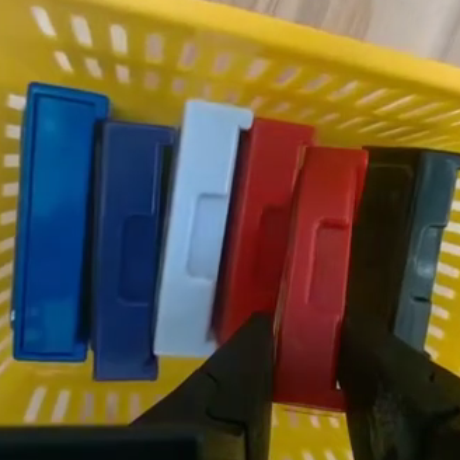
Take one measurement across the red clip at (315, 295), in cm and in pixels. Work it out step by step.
Physical size: about 5.2 cm
Endpoints: (305, 404), (330, 147)
Size in pixels = sqrt((330 - 305)^2 + (404 - 147)^2) = 258 px
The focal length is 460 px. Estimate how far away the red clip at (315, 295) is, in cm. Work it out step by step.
Distance from the camera = focal length * physical size / size in pixels = 460 * 5.2 / 258 = 9.3 cm
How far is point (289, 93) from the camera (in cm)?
11.2
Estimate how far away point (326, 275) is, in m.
0.09
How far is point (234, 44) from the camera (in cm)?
8.7
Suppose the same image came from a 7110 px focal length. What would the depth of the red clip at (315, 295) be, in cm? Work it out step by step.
Distance from the camera = focal length * physical size / size in pixels = 7110 * 5.2 / 258 = 143.3 cm
